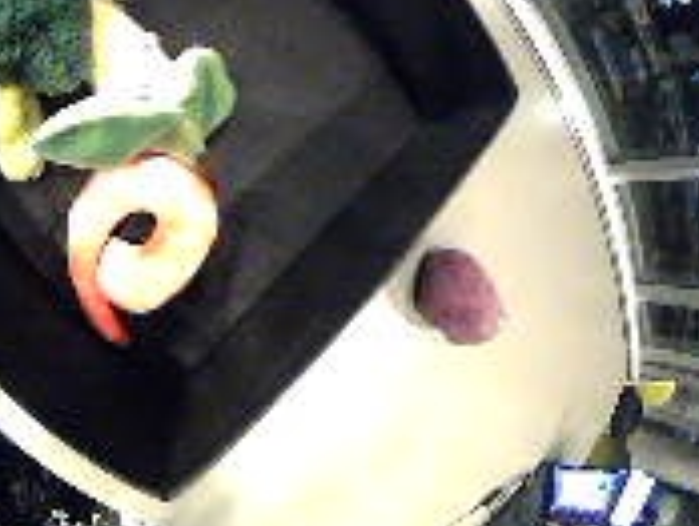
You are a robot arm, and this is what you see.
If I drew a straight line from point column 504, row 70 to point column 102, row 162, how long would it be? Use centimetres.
31.8
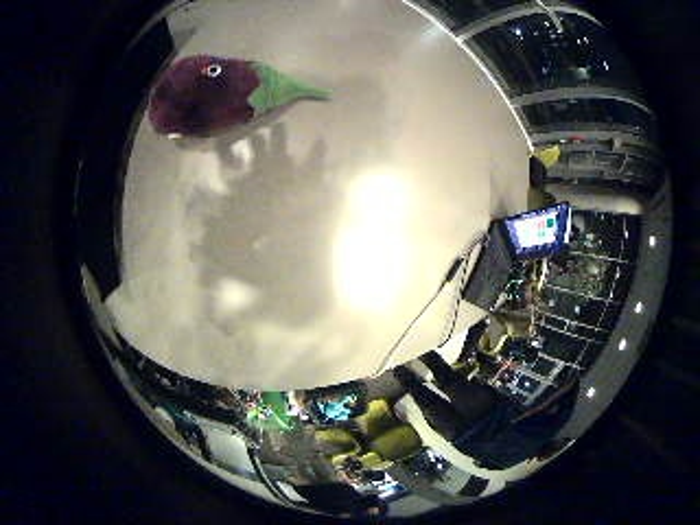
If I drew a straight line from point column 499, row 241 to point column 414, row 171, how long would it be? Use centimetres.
41.9
